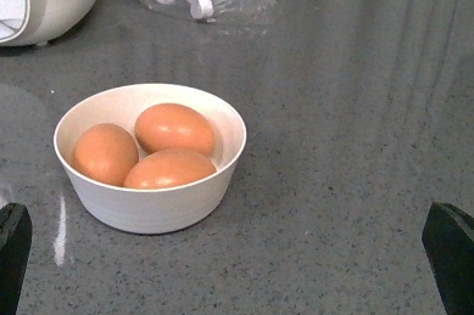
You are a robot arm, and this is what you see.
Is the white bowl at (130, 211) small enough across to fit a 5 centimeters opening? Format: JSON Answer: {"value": false}
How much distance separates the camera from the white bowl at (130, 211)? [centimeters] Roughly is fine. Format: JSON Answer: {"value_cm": 27}
